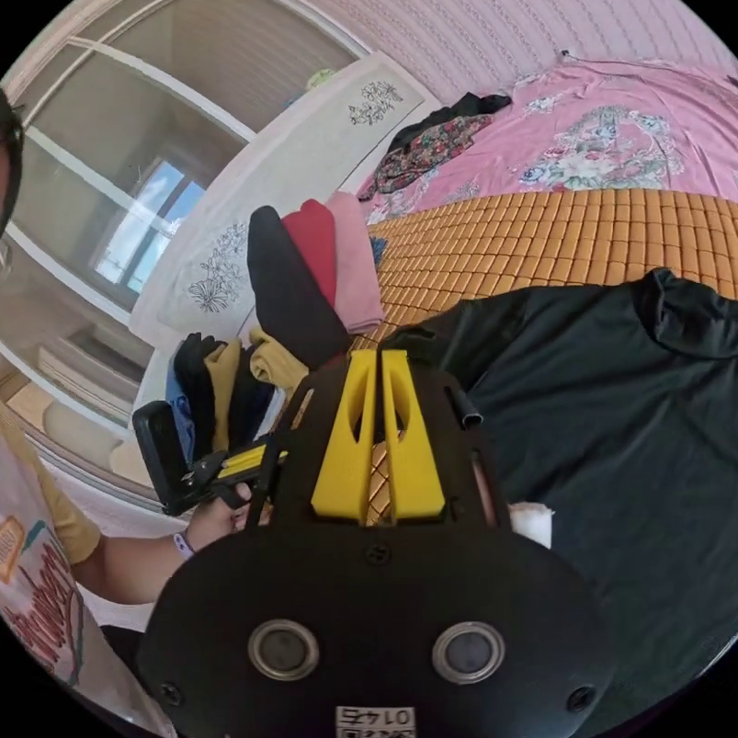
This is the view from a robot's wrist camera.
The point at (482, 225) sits 14.0 inches from the camera.
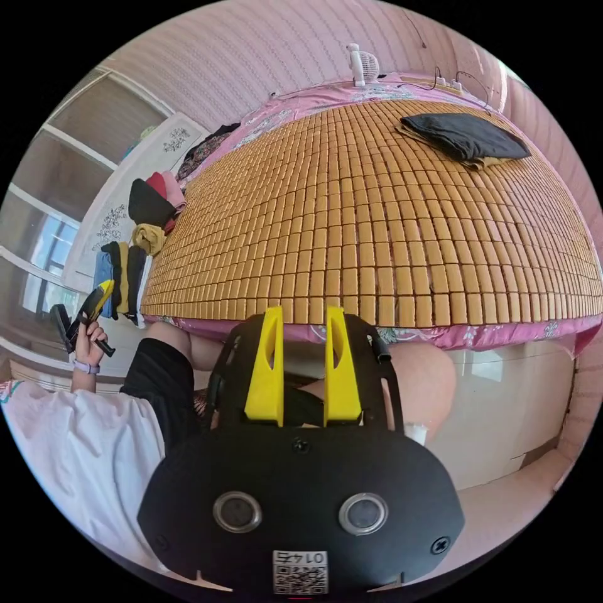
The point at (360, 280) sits 9.3 inches from the camera.
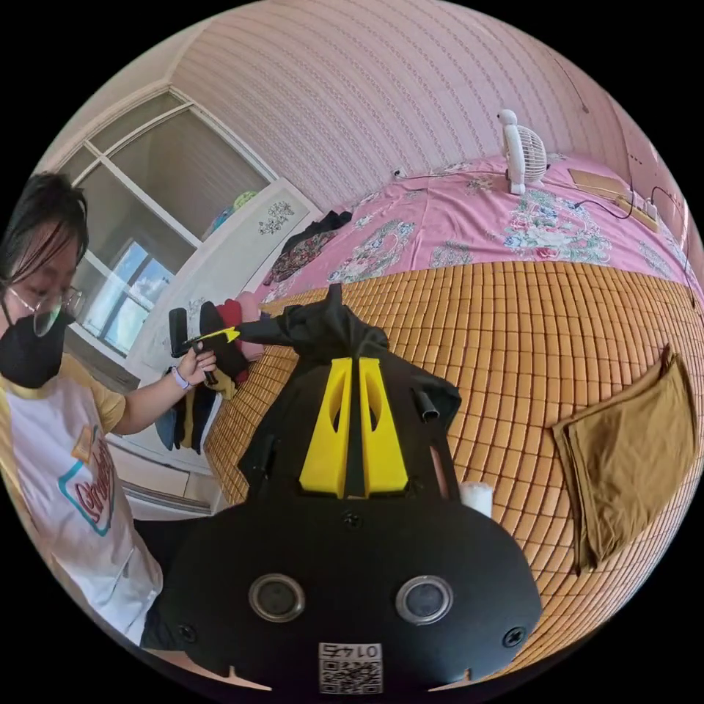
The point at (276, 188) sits 47.7 inches from the camera.
